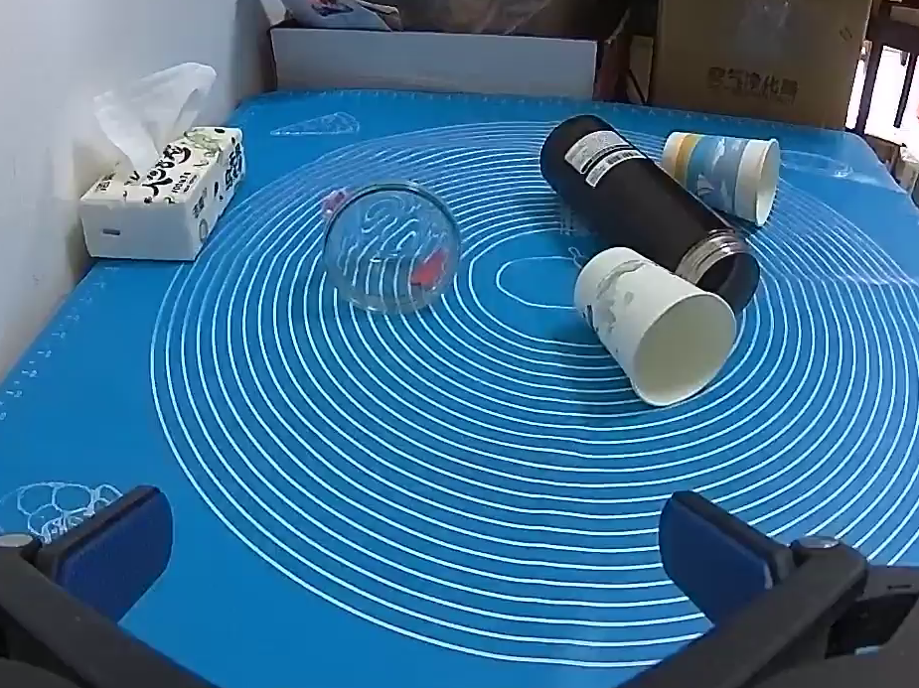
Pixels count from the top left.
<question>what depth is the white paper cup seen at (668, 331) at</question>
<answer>roughly 36.4cm</answer>
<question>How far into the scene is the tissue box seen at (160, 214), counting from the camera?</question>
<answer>roughly 49.3cm</answer>
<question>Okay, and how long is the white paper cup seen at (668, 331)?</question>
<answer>roughly 9.3cm</answer>
